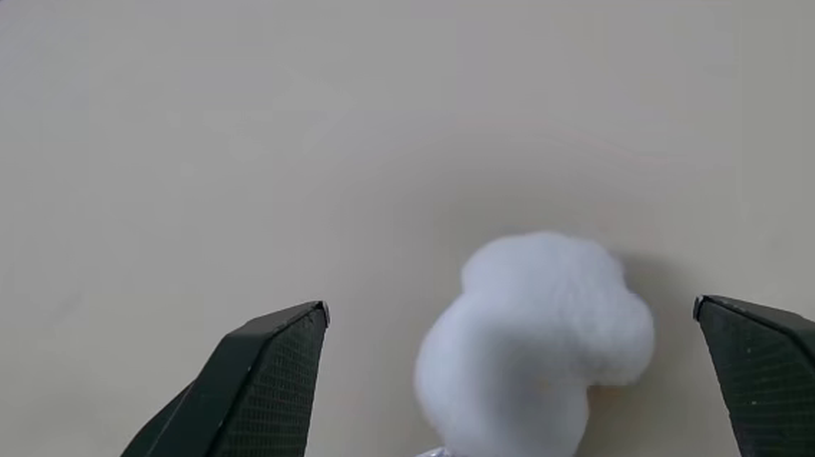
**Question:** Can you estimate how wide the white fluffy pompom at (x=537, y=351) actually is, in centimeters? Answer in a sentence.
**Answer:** The width of the white fluffy pompom at (x=537, y=351) is 4.4 cm.

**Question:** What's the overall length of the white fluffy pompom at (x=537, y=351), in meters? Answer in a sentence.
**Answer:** A ruler laid along the white fluffy pompom at (x=537, y=351) would read about 0.068 m.

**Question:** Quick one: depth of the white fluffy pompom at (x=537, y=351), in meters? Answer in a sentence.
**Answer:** The depth of the white fluffy pompom at (x=537, y=351) is 0.144 m.

